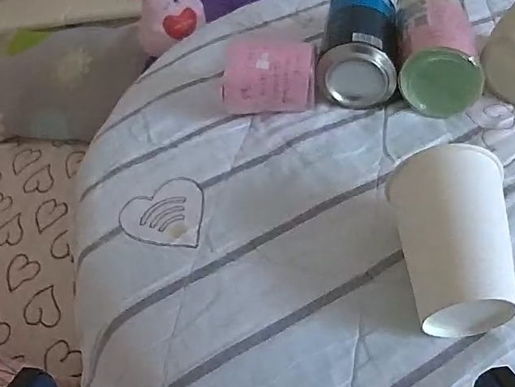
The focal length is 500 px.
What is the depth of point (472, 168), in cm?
24.8
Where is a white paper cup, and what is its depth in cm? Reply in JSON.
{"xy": [453, 242], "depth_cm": 23.5}
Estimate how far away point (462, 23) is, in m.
0.352
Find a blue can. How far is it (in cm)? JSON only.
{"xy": [360, 48], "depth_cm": 34.9}
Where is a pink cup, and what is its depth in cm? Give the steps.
Pixel: (270, 76)
Opposite edges: (223, 74), (314, 74)
Size in the image = 314 - 223 = 91 px
True size ≈ 6.8 cm
Distance from the camera = focal length * true size / size in the image = 500 * 6.8 / 91 = 37.4 cm
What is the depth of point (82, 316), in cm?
33.2
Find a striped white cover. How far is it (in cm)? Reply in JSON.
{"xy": [274, 328], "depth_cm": 27.7}
